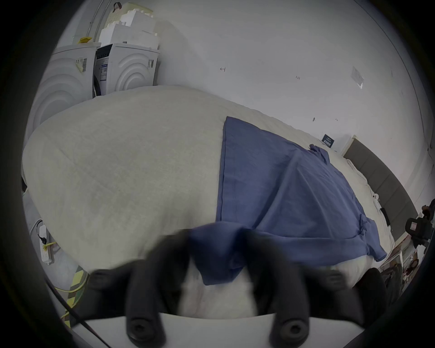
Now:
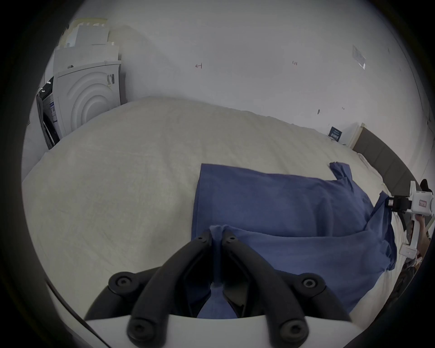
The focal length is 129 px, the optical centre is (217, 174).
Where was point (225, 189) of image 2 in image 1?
[239, 125]
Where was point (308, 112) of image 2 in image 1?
[304, 118]
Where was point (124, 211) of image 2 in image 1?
[188, 120]
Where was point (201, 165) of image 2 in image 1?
[227, 117]
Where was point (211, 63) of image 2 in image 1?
[232, 69]
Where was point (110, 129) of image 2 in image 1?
[161, 94]
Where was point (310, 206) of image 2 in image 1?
[285, 145]
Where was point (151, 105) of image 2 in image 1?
[184, 90]
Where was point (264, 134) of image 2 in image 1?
[263, 120]
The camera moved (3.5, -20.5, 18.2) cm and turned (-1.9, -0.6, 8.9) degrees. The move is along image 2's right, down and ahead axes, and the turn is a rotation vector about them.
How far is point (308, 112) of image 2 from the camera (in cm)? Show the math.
Same point in image 1: (304, 118)
Lens distortion: too large to triangulate
Depth by eye ≈ 78.7 cm
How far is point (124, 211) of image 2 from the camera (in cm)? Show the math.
Same point in image 1: (188, 120)
Lens distortion: too large to triangulate
Depth by eye ≈ 15.2 cm
